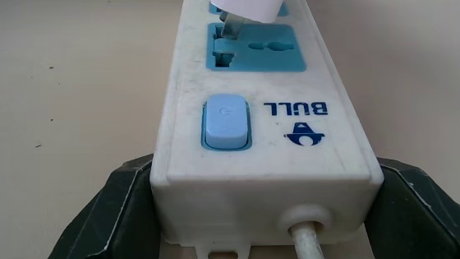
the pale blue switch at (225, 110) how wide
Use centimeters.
I'd say 1.0 centimeters.
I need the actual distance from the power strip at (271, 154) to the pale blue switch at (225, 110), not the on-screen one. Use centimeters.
I get 1.6 centimeters.
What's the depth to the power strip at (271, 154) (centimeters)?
Roughly 7.8 centimeters.
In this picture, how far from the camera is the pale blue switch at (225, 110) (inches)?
Roughly 3.2 inches from the viewpoint.
